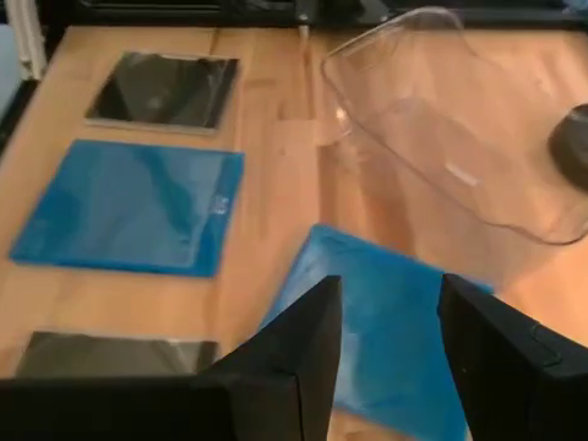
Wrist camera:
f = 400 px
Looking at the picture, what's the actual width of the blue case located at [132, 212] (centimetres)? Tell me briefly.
About 18.2 cm across.
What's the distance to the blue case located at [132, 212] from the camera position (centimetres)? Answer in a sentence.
I'd say 37.3 cm.
